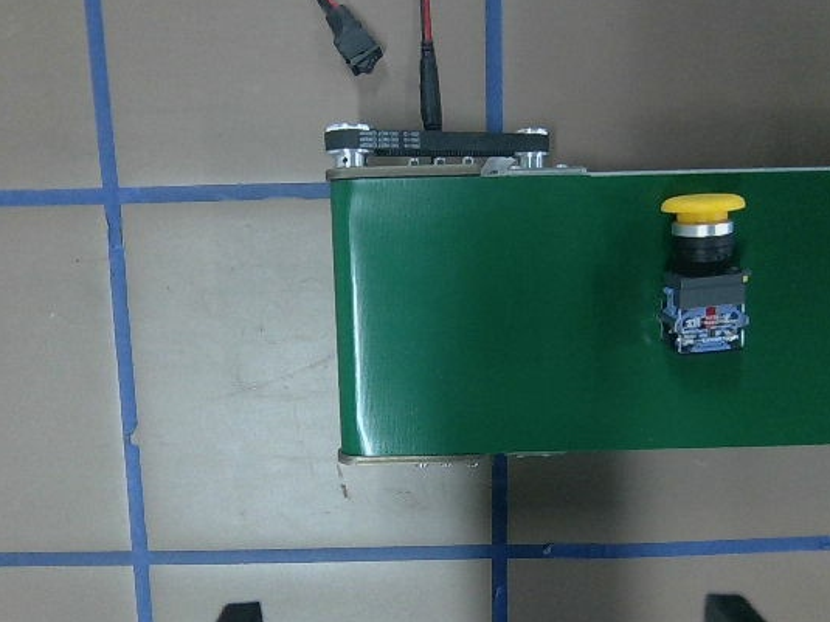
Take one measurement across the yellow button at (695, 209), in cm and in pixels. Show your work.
Real size ≈ 3.9 cm
Edges: (661, 209), (740, 209)
Apparent size = 740 − 661 = 79 px
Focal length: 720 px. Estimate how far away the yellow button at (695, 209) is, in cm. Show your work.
Distance from the camera = focal length × real size / apparent size = 720 × 3.9 / 79 = 35.5 cm
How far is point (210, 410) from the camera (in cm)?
46.7
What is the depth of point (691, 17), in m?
0.428
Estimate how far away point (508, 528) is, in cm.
47.8
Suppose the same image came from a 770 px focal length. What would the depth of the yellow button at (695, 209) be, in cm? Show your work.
Distance from the camera = focal length × real size / apparent size = 770 × 3.9 / 79 = 38.0 cm
